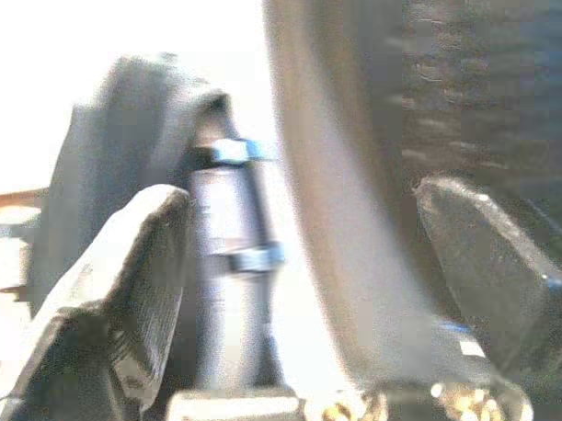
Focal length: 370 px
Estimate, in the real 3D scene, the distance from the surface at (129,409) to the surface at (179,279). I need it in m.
Approximately 0.03 metres
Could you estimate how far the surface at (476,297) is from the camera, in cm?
Approximately 8 centimetres
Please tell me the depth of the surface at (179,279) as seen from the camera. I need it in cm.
Approximately 8 centimetres
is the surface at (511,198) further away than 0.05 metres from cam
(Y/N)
Y
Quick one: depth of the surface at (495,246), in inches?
Approximately 3 inches
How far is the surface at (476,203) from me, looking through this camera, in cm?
Approximately 7 centimetres
